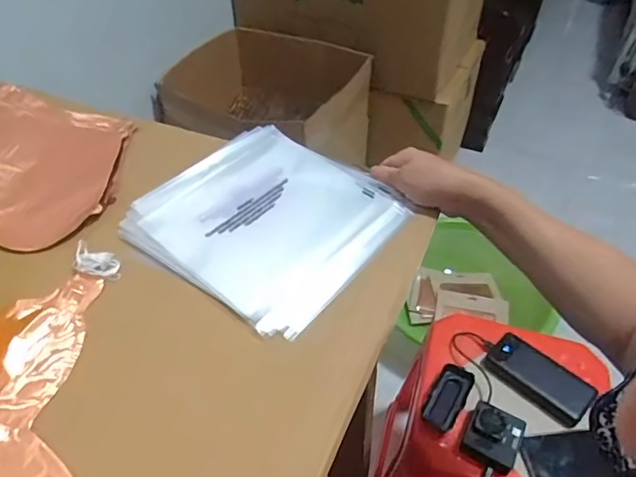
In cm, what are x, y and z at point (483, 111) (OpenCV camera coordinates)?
(67.6, -51.9, 201.8)

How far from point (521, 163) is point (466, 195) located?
190.1 cm

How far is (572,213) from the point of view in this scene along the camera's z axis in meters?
2.302

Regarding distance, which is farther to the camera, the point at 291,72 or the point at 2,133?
the point at 291,72

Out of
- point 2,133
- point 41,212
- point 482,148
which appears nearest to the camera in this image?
point 41,212

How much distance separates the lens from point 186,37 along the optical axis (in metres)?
1.595

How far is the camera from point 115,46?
161.4 centimetres

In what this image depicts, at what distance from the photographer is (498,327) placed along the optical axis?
0.871 metres

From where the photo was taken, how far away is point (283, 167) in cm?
56.9

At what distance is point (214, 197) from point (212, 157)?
0.075 meters

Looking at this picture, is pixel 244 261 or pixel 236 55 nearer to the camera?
pixel 244 261

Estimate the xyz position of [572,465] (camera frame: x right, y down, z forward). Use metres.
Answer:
(0.353, 0.314, 0.686)

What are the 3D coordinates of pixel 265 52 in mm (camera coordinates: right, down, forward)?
(-155, -549, 1463)

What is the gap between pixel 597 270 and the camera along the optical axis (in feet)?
1.486

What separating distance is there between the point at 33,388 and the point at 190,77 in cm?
129.2

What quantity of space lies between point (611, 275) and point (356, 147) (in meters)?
1.109

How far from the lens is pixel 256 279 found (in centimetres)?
47.4

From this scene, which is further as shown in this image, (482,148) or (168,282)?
(482,148)

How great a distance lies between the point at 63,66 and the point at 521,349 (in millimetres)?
1618

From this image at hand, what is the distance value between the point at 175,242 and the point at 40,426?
0.641 ft

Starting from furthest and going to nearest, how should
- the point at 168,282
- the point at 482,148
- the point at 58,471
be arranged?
the point at 482,148 > the point at 168,282 > the point at 58,471

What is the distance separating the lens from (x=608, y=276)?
0.448 meters

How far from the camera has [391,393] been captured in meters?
1.315
